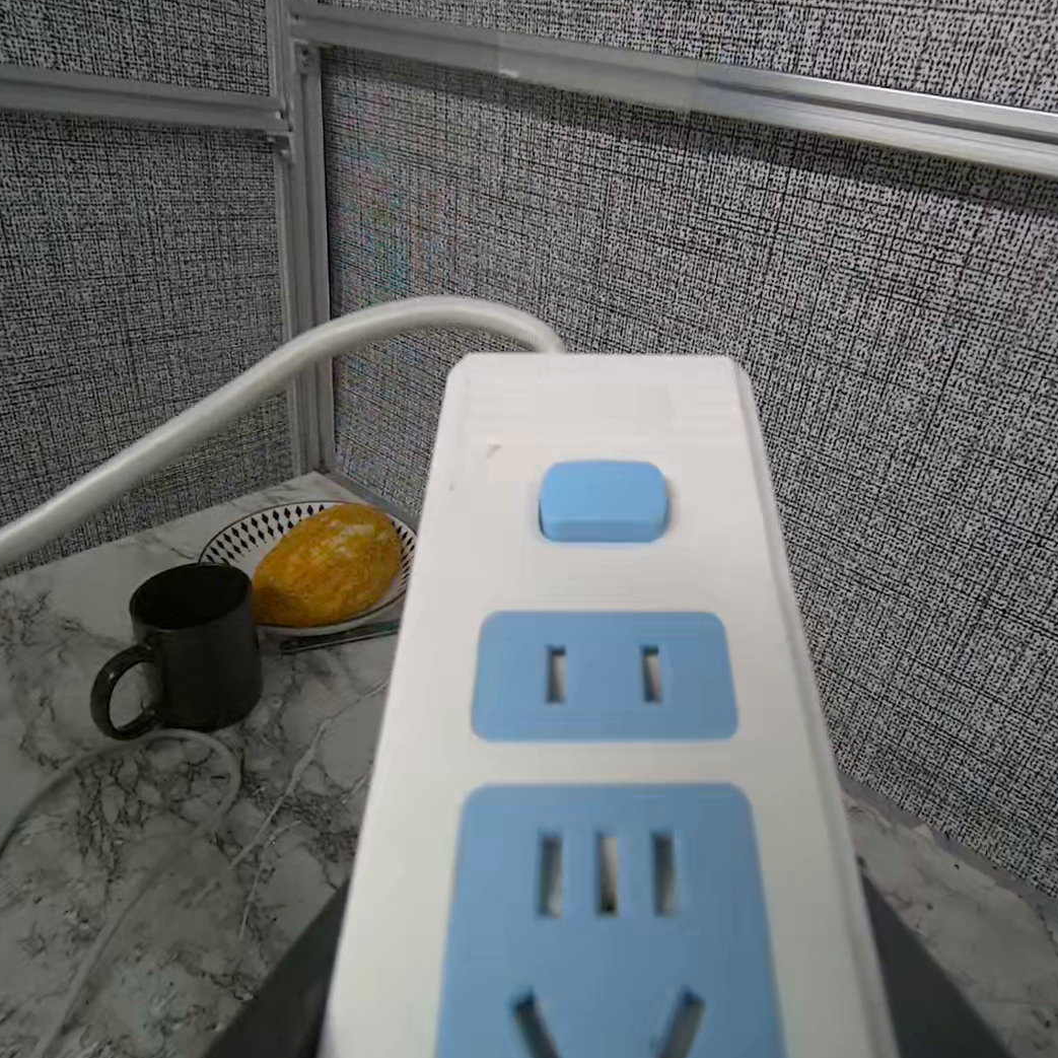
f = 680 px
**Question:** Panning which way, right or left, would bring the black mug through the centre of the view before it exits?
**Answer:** left

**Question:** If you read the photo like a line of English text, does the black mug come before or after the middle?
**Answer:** before

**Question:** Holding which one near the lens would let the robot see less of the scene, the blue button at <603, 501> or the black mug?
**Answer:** the black mug

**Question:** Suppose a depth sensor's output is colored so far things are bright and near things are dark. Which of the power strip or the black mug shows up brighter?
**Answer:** the black mug

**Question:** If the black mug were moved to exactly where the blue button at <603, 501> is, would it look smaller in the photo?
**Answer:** no

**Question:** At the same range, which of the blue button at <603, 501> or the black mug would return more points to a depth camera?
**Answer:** the black mug

